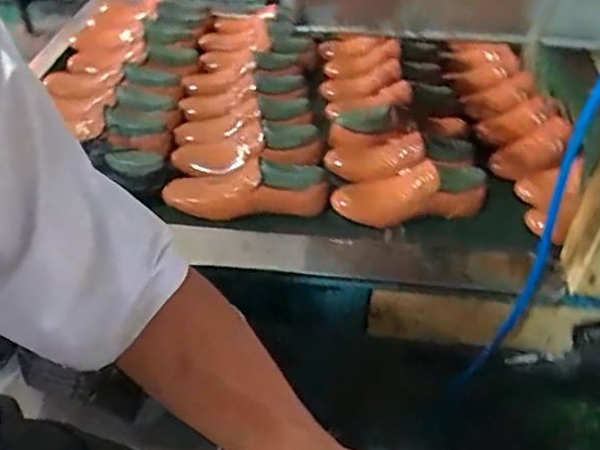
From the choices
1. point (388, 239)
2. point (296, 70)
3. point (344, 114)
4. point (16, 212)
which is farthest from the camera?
point (296, 70)

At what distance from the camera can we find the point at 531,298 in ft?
2.85

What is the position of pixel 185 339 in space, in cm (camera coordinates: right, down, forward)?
(-7.8, 7.8, 41.0)

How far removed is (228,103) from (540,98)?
23.53 inches

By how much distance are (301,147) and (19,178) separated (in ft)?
2.37

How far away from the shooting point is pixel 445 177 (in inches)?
35.73

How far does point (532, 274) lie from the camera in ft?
2.87

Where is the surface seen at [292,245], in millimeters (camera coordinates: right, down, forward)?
(-10, 31, 911)

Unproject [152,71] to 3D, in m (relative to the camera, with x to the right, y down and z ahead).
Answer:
(-0.286, -0.299, 1.172)

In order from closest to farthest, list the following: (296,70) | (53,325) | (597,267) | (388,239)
(53,325), (597,267), (388,239), (296,70)

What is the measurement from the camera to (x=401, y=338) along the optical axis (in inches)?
37.15

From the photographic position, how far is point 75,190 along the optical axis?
1.157ft

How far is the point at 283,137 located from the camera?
1.01 meters

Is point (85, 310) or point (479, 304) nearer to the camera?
point (85, 310)

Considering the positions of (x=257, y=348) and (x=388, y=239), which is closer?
(x=257, y=348)

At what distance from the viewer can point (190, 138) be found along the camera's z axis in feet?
3.54

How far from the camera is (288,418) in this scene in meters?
0.36

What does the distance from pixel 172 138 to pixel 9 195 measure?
0.75 meters

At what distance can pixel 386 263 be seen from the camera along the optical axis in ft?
2.89

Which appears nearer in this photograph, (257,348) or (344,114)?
(257,348)

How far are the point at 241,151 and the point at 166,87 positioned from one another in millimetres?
248

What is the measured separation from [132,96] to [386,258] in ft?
1.85

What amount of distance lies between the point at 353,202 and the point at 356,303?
0.15 meters
